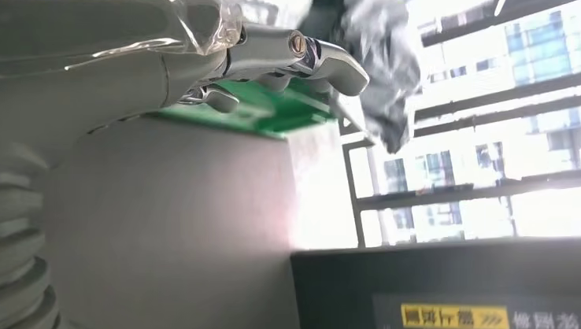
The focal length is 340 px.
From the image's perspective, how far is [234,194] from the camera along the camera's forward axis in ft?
1.108

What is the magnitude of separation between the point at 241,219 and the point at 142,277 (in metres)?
0.128

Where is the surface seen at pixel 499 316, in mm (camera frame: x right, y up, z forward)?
(192, -140, 312)

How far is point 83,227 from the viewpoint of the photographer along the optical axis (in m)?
0.192

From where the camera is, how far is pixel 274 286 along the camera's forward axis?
367 mm

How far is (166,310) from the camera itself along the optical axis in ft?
0.766

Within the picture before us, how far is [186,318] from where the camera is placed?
0.249 meters

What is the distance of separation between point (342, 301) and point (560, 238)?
213mm

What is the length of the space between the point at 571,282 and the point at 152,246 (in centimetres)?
34.3

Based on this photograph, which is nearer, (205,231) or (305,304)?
(205,231)

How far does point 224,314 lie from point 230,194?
0.356ft

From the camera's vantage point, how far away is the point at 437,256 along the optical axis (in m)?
0.338

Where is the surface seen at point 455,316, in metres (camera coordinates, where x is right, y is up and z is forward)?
(0.159, -0.147, 0.328)

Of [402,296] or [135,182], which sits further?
[402,296]

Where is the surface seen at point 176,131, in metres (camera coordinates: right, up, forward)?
(-0.096, 0.028, 0.282)

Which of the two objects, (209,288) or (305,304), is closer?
(209,288)

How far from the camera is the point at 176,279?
0.248 metres

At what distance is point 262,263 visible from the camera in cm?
35.6

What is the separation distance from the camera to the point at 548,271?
11.73 inches

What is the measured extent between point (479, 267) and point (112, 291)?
0.311 m

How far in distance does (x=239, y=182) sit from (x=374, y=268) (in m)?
0.171
